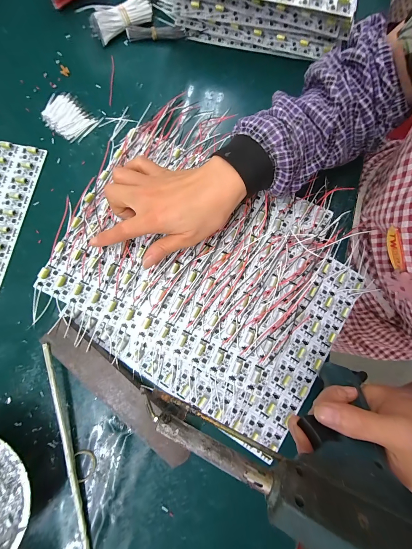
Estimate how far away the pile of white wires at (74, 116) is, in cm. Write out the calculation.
Edges: (47, 101), (88, 135)
Actual span ≈ 7.2 cm
Span in pixels = √((88 − 47)² + (135 − 101)²) = 53 px
Focal length ≈ 230 px
Distance = focal length × actual span / span in pixels = 230 × 7.2 / 53 = 31.2 cm
